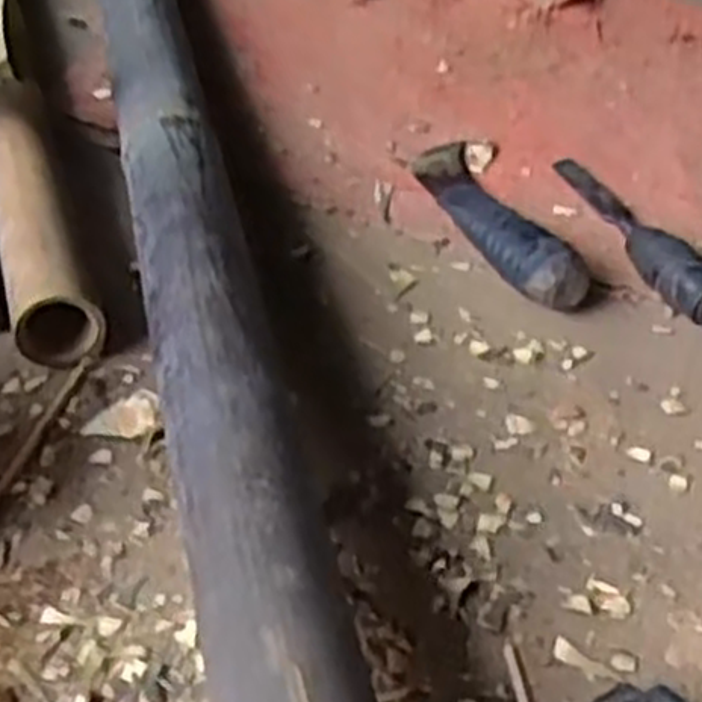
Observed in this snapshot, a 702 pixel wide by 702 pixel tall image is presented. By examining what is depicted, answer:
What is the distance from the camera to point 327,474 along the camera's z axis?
62.6 centimetres

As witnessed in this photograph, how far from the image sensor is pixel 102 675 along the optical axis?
1.779 feet

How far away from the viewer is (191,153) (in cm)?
71.1

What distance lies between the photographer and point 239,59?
3.057ft

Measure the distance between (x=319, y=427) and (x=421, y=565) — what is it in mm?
104

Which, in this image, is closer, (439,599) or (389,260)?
(439,599)

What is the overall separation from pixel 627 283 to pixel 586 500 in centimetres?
18.4

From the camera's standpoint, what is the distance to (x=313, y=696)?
1.418 feet

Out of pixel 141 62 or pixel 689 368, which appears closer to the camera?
pixel 689 368

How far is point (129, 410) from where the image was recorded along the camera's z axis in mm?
654

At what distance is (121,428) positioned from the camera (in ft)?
2.126

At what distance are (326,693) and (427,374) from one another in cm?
28.7

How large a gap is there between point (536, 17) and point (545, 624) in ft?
2.025

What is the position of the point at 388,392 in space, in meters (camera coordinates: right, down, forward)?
(0.022, 0.024, 0.677)

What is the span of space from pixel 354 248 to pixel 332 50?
0.275 meters

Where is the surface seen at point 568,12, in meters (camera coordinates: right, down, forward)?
(0.194, -0.303, 1.008)

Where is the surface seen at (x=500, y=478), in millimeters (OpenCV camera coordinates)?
(82, 70, 633)

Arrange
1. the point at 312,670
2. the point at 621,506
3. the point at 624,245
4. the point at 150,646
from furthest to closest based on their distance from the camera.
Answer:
the point at 624,245 > the point at 621,506 > the point at 150,646 > the point at 312,670

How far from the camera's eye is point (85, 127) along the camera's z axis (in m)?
0.860

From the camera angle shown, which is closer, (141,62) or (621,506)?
(621,506)

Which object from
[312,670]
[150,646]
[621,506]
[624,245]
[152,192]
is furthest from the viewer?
[624,245]

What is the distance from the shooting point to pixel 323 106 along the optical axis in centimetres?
90.3

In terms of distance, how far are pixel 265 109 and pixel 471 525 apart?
1.343 feet
